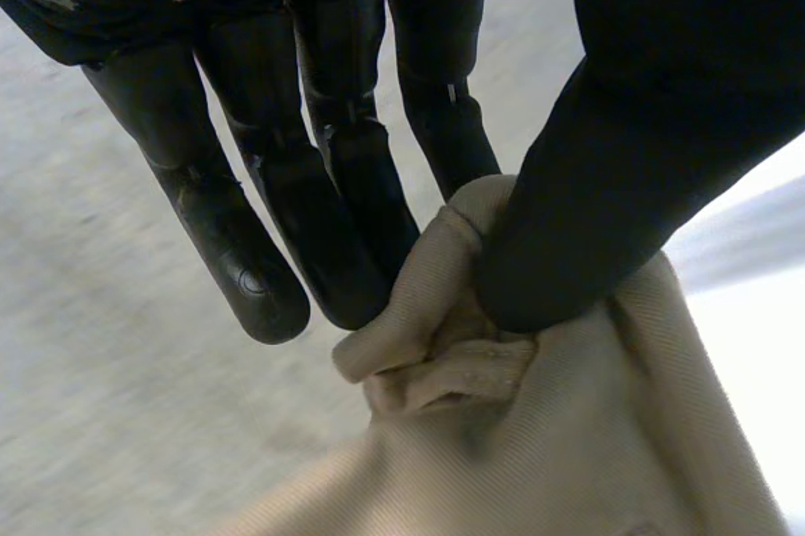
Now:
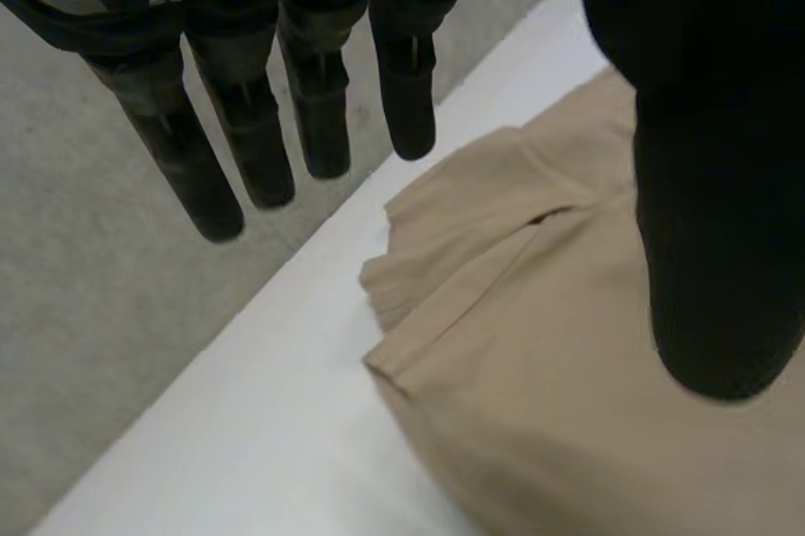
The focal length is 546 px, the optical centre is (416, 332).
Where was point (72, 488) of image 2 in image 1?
out of view
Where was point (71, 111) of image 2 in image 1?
[55, 410]
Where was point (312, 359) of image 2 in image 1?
out of view
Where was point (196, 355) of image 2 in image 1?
out of view
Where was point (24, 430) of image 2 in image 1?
out of view
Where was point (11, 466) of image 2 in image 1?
out of view
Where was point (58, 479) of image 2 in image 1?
out of view
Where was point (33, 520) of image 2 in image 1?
out of view
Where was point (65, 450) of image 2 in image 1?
out of view
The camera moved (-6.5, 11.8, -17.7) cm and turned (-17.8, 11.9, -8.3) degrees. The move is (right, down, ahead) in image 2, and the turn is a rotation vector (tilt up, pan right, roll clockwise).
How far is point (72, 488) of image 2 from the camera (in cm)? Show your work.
Same point in image 1: out of view, so can't triangulate
Estimated depth ≈ 69.2 cm
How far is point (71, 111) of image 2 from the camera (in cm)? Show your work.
Same point in image 1: (55, 410)
Lens distortion: small
With the camera's turn undone = (55, 410) rotated by (17.8, -11.9, 8.3) degrees = (-144, 163)
Parallax in x = -144 − 71 = -215 px
Pixels from centre = -144 − 416 = -560 px
Depth = (focal length × move right − pixels from centre × move ahead) / parallax = (546 × (-6.5) − (-560) × (-17.7)) / (-215) = (-3549 − 9912) / (-215) = -13461 / (-215) = 62.6 cm
